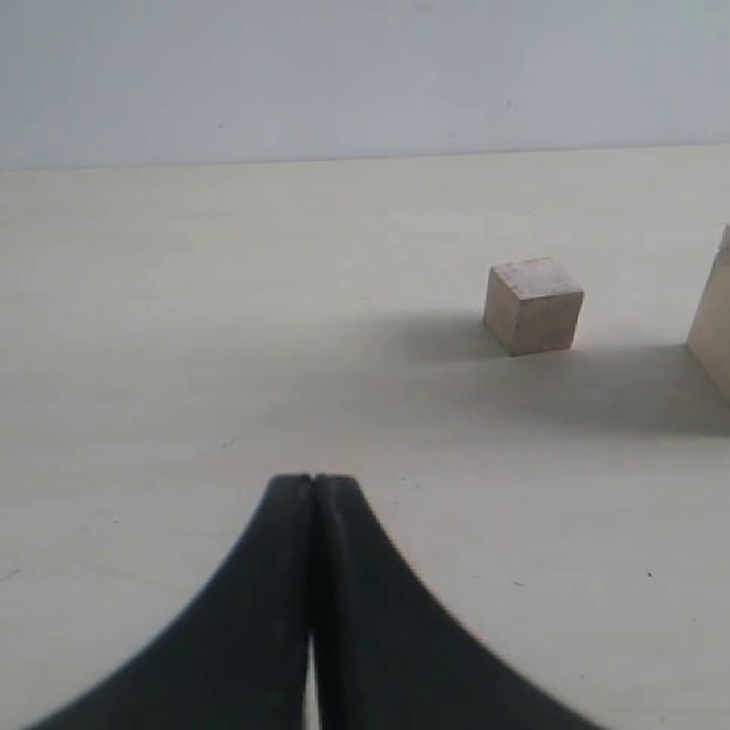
- the tiny pale wood cube at pixel (533, 307) forward offset from fingertips along the tool axis: 296mm
- the tiny pale wood cube at pixel (533, 307) side-to-side offset from the jaws: right by 122mm
